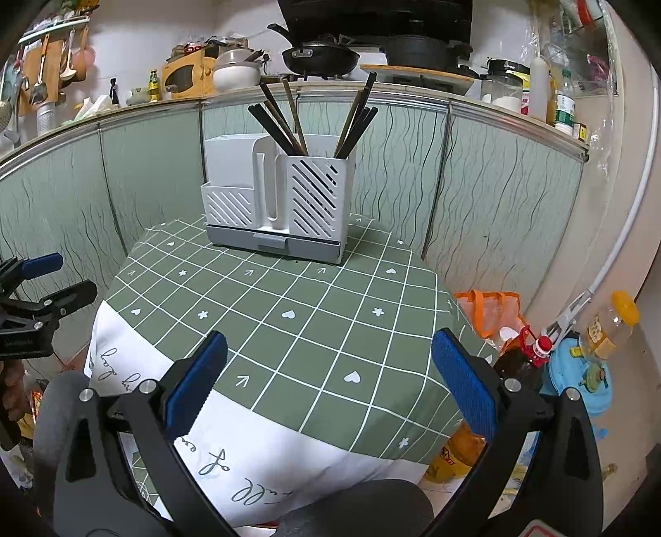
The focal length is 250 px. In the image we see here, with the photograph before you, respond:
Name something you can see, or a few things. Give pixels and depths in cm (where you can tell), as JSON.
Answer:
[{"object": "floor bottles", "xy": [607, 331]}, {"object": "white holder", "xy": [281, 194], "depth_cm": 35.4}]

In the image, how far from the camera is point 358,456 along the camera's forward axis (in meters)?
0.175

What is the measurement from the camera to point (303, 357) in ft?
0.820

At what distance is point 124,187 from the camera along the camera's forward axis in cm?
61.5

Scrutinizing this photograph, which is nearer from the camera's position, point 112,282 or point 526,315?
point 112,282

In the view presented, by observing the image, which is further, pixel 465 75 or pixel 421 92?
pixel 465 75

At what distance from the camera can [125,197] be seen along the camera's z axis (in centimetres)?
62.8

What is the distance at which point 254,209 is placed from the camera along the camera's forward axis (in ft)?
1.210

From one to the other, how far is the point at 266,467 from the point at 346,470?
0.070 metres

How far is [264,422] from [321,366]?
8.2cm

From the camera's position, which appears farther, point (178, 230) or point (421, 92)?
point (421, 92)

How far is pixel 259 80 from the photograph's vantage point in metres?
0.761

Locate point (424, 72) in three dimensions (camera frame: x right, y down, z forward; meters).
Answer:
(0.316, -0.626, 0.608)

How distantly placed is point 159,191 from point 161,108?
12.47 inches

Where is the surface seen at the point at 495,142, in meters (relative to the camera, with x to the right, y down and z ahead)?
(0.434, -0.316, 0.495)

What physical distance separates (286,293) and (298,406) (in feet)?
0.517

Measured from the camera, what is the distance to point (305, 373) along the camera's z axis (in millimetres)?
235

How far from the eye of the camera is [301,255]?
0.388 meters
